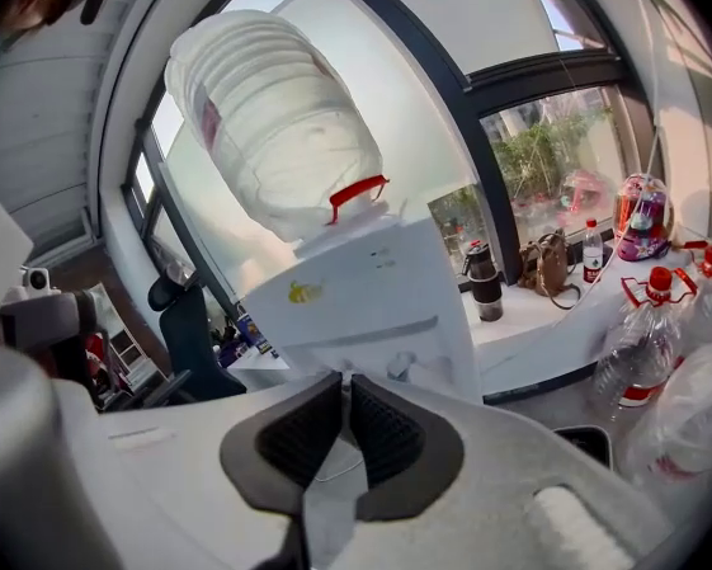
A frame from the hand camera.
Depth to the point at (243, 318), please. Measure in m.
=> Roughly 1.099 metres from the viewpoint.
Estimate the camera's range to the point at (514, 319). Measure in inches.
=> Depth: 19.8 inches.
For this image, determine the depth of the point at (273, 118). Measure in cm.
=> I'd estimate 16.8 centimetres.
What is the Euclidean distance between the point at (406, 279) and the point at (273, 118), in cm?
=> Around 23.3 centimetres, point to point.
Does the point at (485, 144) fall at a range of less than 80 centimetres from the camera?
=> yes
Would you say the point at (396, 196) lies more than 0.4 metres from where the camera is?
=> yes
